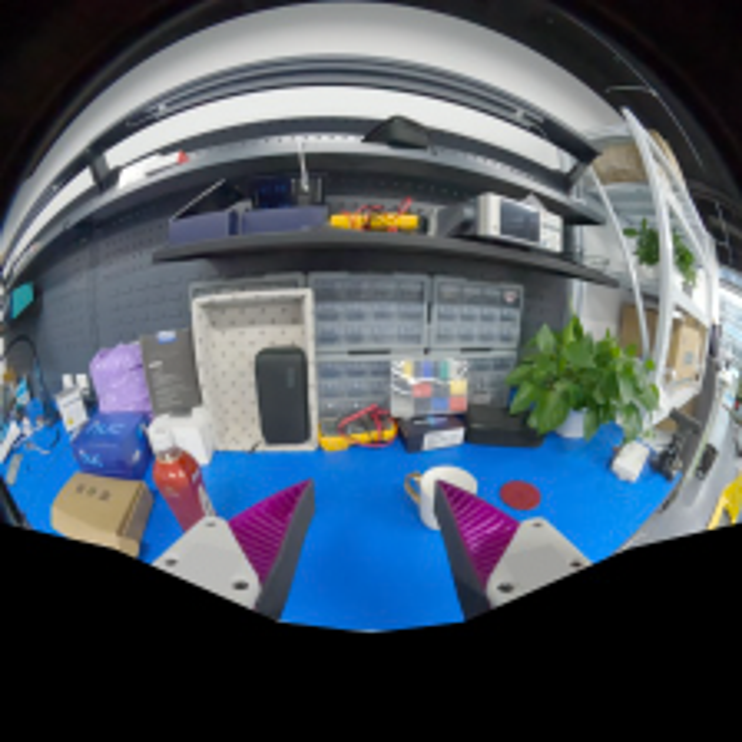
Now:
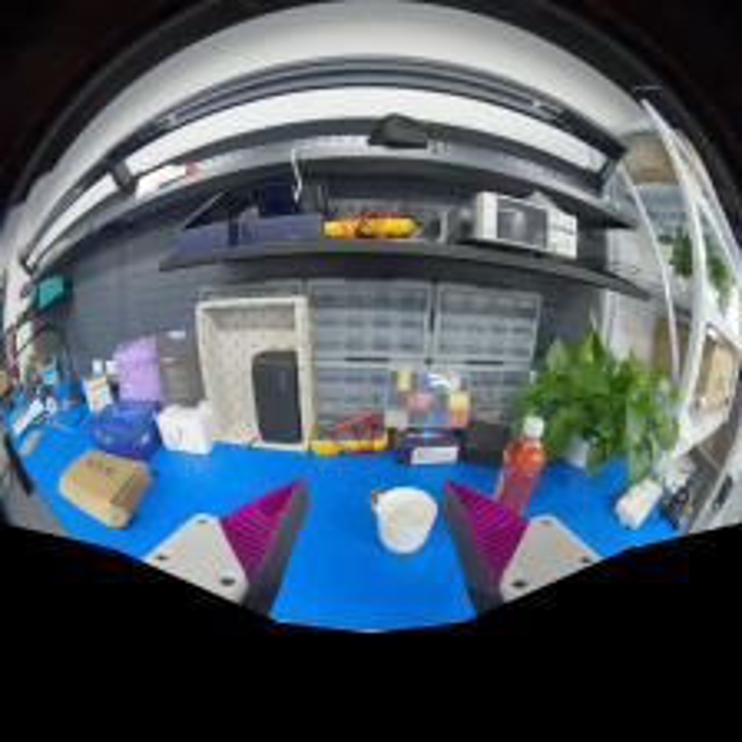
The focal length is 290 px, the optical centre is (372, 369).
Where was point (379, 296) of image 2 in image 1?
[380, 289]
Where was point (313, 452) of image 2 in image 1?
[322, 449]
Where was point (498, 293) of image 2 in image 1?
[487, 284]
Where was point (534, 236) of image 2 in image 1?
[531, 234]
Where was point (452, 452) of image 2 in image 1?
[459, 434]
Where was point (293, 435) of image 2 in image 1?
[299, 434]
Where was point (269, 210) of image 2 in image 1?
[262, 204]
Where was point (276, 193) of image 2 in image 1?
[273, 186]
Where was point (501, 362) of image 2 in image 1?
[491, 349]
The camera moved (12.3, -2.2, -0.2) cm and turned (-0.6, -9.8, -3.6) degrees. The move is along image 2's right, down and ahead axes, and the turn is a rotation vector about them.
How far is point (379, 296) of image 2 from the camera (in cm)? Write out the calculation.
Match in image 1: (380, 289)
Lens distortion: small
Corrected for the turn = (380, 289) rotated by (0.6, 9.8, 3.6) degrees = (436, 286)
Parallax in x = 436 − 379 = 57 px
Pixels from centre = 436 − 372 = 64 px
Depth = (focal length × move right − pixels from centre × move ahead) / parallax = (290 × 12.3 − 64 × (-0.2)) / 57 = (3567 − (-12.8)) / 57 = 3579.8 / 57 = 62.8 cm
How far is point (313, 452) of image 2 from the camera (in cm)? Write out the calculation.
Match in image 1: (322, 449)
Lens distortion: small
Corrected for the turn = (322, 449) rotated by (0.6, 9.8, 3.6) degrees = (367, 443)
Parallax in x = 367 − 313 = 54 px
Pixels from centre = 367 − 372 = -5 px
Depth = (focal length × move right − pixels from centre × move ahead) / parallax = (290 × 12.3 − (-5) × (-0.2)) / 54 = (3567 − 1) / 54 = 3566 / 54 = 66.0 cm
